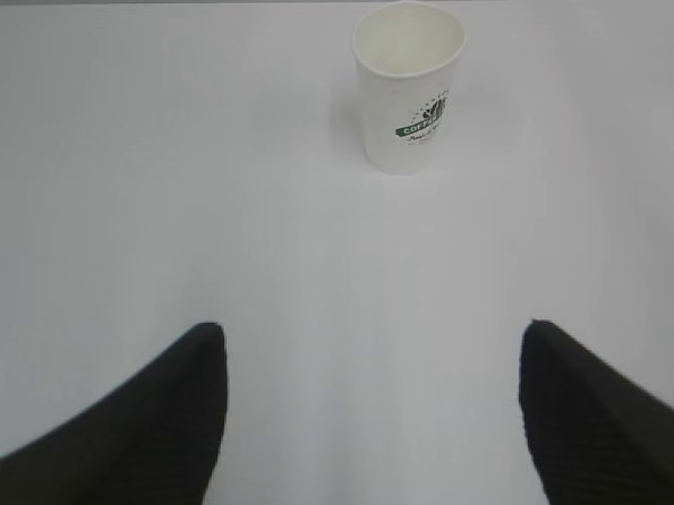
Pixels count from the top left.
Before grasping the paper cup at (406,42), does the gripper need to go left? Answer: No
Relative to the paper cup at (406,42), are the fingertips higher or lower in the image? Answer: Lower
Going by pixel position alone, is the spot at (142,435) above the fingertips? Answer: No
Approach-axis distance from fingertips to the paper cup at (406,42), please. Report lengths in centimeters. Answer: 37
